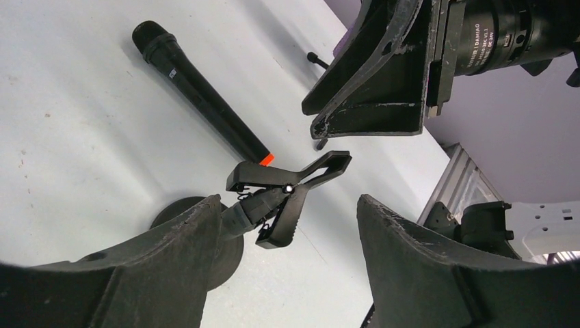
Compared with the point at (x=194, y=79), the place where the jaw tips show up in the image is lower.
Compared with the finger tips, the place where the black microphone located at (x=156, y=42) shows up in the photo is higher.
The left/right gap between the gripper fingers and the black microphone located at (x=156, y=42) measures 16.8 cm left.
